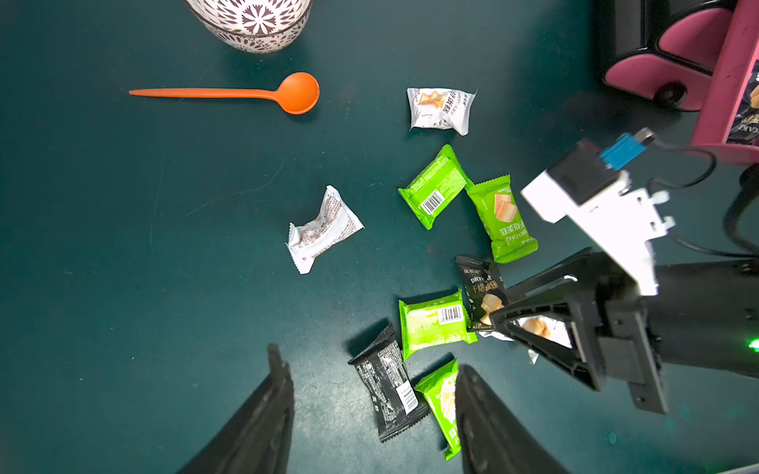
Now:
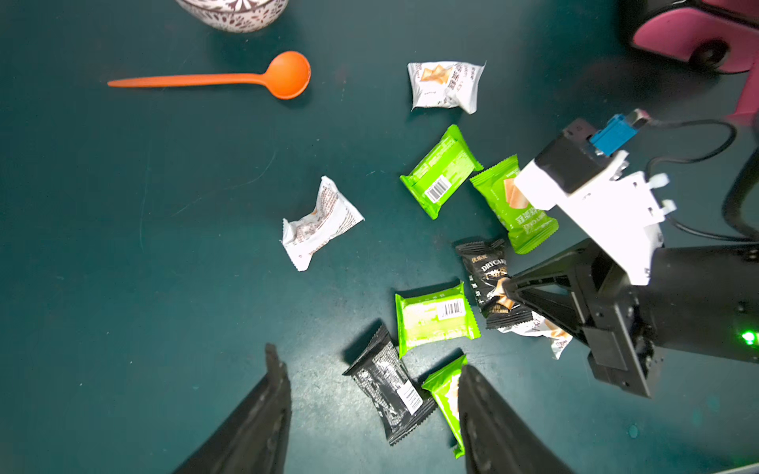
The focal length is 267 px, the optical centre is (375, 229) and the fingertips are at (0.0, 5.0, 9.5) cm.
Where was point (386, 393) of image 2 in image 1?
[386, 387]
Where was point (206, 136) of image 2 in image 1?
[219, 144]
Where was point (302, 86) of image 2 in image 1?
[311, 104]
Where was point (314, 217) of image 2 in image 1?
[318, 223]
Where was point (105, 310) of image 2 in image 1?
[110, 307]
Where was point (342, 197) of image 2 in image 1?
[344, 206]
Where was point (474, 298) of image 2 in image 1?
[469, 305]
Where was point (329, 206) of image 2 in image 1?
[333, 213]
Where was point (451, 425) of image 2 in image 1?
[443, 427]
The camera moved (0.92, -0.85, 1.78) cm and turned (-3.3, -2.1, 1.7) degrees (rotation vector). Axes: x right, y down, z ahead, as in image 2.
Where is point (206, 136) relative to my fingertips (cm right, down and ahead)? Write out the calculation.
Same point in image 1: (219, 144)
Lens distortion: small
With the camera's turn undone = (219, 144) rotated by (3.3, 2.1, -1.7) degrees = (226, 133)
Disparity in x = 226 − 206 = 20 px
Pixels from centre = 226 − 375 = -149 px
Depth = (focal length × move right − pixels from centre × move ahead) / disparity = (267 × 0.92 − (-149) × 1.78) / 20 = (245.64 − (-265.22)) / 20 = 510.86 / 20 = 25.5 cm
Right of the camera ≈ -16.1 cm
Down from the camera ≈ -8.4 cm
From the fingertips = (right, down, depth) − fingertips = (-16.1, -8.4, 25.5) − (0.0, 5.0, 9.5) = (-16.1, -13.4, 16.0) cm
If I closed now, would that point be between the fingertips? no
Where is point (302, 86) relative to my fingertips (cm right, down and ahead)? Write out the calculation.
Same point in image 1: (311, 104)
Lens distortion: small
With the camera's turn undone = (311, 104) rotated by (3.3, 2.1, -1.7) degrees = (316, 88)
Disparity in x = 316 − 302 = 14 px
Pixels from centre = 316 − 375 = -59 px
Depth = (focal length × move right − pixels from centre × move ahead) / disparity = (267 × 0.92 − (-59) × 1.78) / 14 = (245.64 − (-105.02)) / 14 = 350.66 / 14 = 25.0 cm
Right of the camera ≈ -6.9 cm
Down from the camera ≈ -12.5 cm
From the fingertips = (right, down, depth) − fingertips = (-6.9, -12.5, 25.0) − (0.0, 5.0, 9.5) = (-6.9, -17.5, 15.5) cm
If I closed now, would that point be between the fingertips? no
